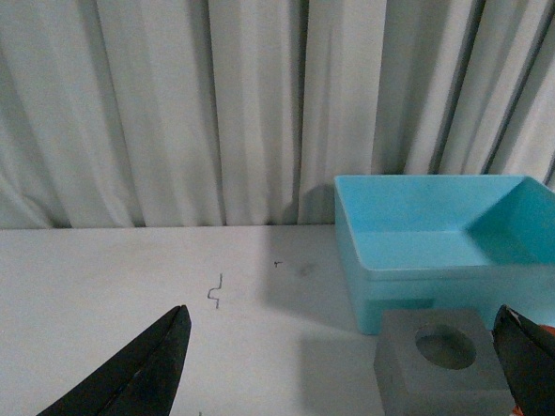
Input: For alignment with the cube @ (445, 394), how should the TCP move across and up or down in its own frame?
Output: 3.9in right / 6.9in down.
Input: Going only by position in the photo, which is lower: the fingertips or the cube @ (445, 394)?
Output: The cube @ (445, 394).
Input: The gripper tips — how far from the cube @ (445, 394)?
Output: About 8.8in.
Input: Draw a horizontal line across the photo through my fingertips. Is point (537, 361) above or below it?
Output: Below.
